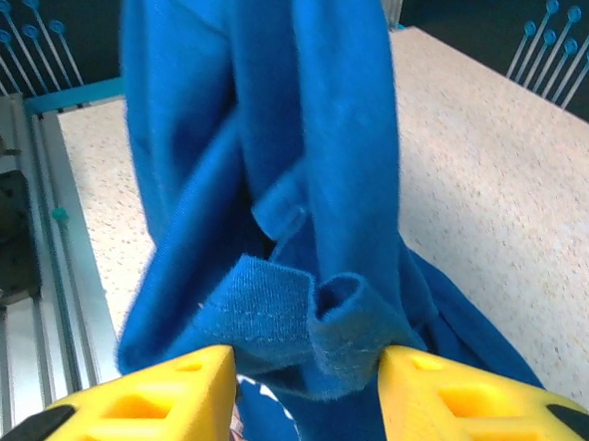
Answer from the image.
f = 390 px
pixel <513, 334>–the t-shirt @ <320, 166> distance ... 34.8 cm.
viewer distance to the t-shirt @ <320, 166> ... 9.1 cm.
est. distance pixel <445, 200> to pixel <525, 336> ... 17.8 cm.
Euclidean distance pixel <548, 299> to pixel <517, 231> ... 8.8 cm.
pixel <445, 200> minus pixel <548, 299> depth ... 9.1 cm.
